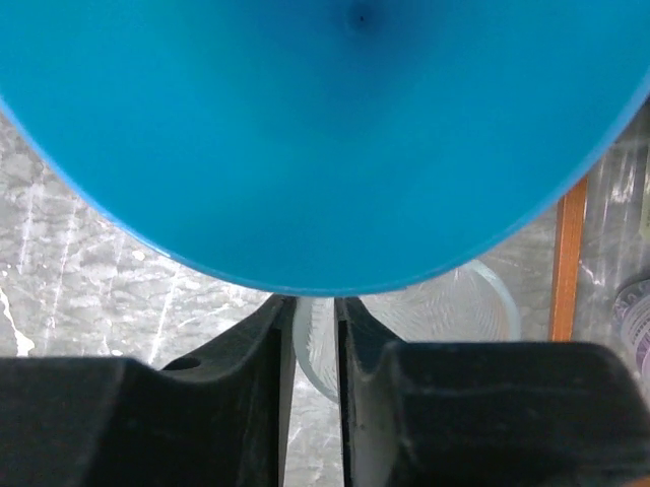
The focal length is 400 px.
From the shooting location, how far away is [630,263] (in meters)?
0.218

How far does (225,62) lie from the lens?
0.095 meters

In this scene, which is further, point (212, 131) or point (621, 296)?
point (621, 296)

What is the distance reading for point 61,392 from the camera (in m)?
0.032

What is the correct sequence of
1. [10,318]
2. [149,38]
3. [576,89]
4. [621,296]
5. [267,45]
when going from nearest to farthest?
[576,89] → [149,38] → [267,45] → [621,296] → [10,318]

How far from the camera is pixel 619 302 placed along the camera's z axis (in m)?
0.221

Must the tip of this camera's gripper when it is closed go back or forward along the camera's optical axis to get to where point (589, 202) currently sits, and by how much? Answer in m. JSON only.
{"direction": "forward", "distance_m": 0.058}

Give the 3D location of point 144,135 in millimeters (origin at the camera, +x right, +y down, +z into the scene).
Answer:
(-32, -18, 68)

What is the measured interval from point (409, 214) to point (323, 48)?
0.090 meters

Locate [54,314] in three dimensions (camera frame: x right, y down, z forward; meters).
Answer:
(-0.207, 0.055, 0.294)

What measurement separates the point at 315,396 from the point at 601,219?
0.216 metres

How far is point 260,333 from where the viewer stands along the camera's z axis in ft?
0.298

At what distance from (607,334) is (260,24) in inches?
9.95

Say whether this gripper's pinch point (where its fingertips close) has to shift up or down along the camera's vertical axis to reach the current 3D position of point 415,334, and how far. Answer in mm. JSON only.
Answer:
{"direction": "down", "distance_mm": 43}

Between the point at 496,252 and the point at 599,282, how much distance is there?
2.43 inches

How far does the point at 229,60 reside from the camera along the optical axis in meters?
0.096

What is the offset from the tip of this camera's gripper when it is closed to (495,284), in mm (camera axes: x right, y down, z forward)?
(98, 9, 82)

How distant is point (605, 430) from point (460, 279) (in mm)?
210

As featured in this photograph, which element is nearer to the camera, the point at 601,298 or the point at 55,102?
the point at 55,102

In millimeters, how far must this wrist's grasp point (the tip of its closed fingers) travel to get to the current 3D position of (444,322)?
125

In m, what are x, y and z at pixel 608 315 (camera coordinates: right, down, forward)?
(0.162, 0.044, 0.232)

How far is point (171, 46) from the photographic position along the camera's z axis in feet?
0.261

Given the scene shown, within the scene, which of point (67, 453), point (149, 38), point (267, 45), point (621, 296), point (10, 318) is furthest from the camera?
point (10, 318)

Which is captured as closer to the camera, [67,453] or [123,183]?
[67,453]

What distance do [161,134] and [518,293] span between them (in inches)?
8.71

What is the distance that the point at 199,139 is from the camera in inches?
3.10

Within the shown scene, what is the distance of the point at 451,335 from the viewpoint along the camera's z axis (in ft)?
0.809
